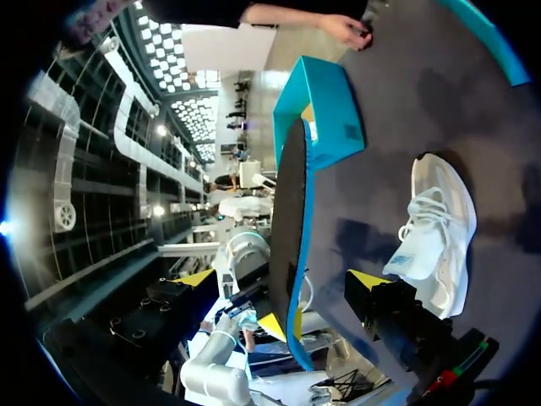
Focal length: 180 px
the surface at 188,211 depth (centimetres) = 787.8
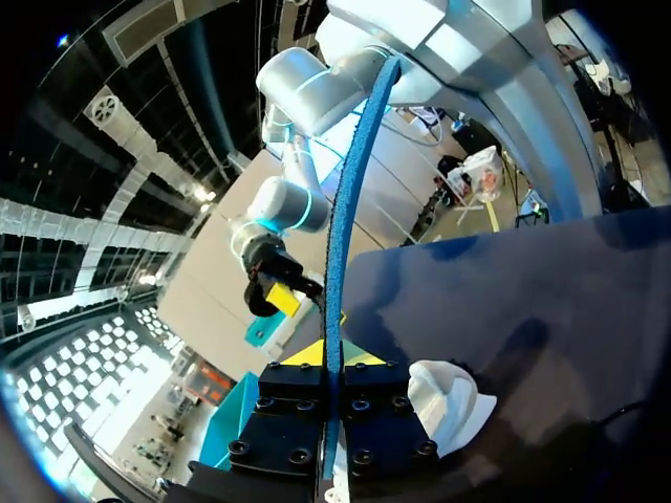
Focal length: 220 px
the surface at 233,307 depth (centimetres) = 214.4
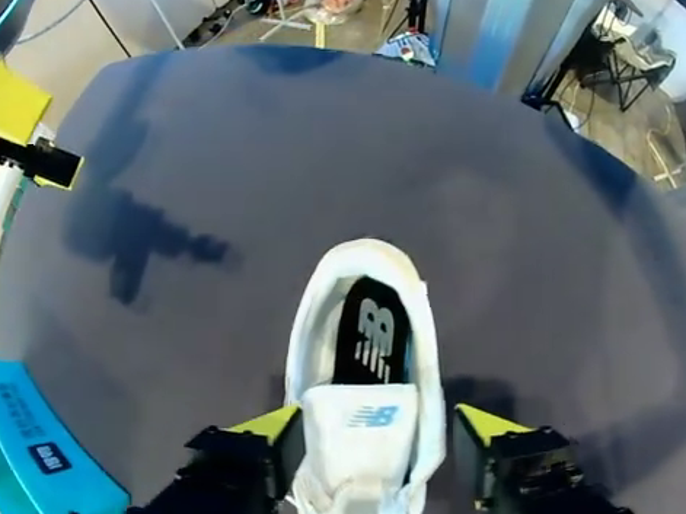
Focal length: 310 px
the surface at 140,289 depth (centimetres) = 29.5
